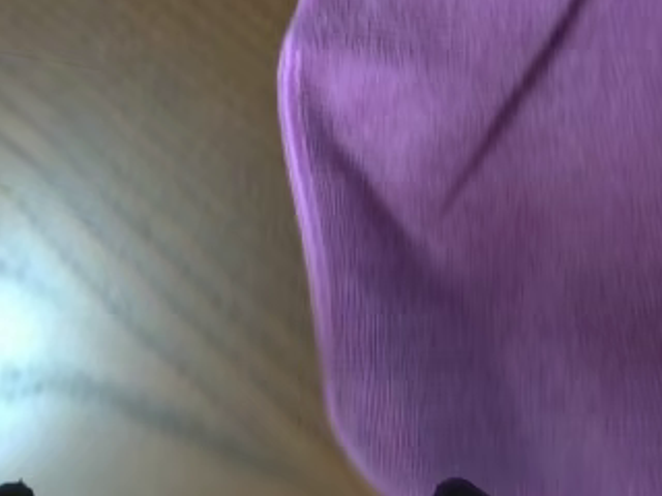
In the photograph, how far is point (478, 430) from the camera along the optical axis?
0.177 metres

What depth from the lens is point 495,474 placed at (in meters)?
0.178

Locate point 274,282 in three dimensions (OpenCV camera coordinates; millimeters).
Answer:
(-15, 9, 173)

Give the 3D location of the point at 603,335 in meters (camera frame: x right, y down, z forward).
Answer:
(0.066, 0.022, 0.176)

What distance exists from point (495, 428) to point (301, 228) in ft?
0.234

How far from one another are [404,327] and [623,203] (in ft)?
0.195

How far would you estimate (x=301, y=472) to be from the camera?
177mm

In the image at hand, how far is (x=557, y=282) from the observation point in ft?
0.573

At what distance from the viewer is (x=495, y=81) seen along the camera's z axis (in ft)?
0.559

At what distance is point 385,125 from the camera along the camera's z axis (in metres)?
0.170

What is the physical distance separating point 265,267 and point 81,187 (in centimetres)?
5.3

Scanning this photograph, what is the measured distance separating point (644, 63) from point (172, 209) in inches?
4.62

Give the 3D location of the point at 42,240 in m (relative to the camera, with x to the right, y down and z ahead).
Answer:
(-0.078, -0.002, 0.171)

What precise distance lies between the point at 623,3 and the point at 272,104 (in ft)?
0.275

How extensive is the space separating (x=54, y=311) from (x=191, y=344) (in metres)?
0.039

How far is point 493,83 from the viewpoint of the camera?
0.170 m

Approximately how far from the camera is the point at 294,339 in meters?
0.175

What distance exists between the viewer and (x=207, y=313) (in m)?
0.174
